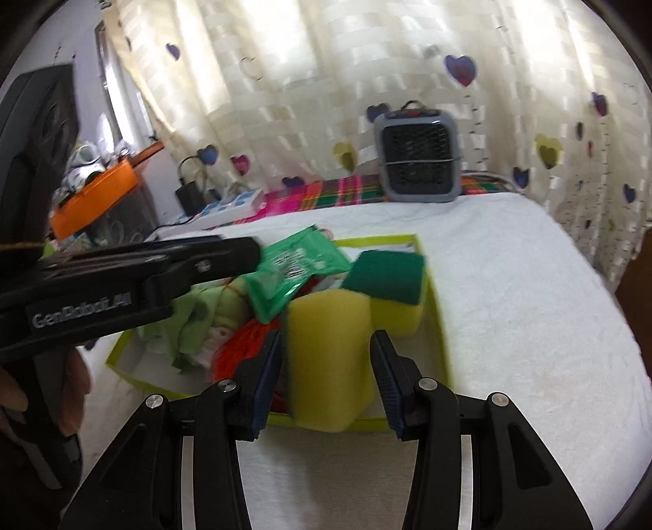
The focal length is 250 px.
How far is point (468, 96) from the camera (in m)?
0.31
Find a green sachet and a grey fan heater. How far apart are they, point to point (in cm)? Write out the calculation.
Green sachet: pixel (299, 264), depth ≈ 18.2 cm
Grey fan heater: pixel (420, 154), depth ≈ 28.4 cm
Gap across the image ≈ 20.6 cm
Depth gap = 28.4 - 18.2 = 10.2 cm
Distance = √(gap across the image² + depth gap²) = √(20.6² + 10.2²) = 23.0 cm
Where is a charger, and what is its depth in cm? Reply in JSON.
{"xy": [191, 199], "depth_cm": 44.2}
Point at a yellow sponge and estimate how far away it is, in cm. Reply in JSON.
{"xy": [331, 359], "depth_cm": 9.2}
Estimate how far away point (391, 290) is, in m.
0.14
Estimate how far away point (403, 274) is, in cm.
15.1
